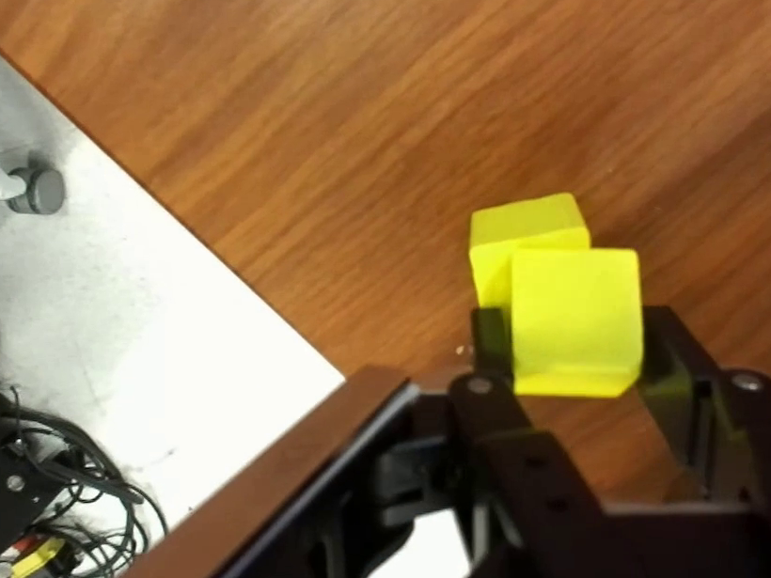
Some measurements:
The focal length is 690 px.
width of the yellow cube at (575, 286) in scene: 3.0 cm.
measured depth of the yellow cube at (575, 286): 16.4 cm.
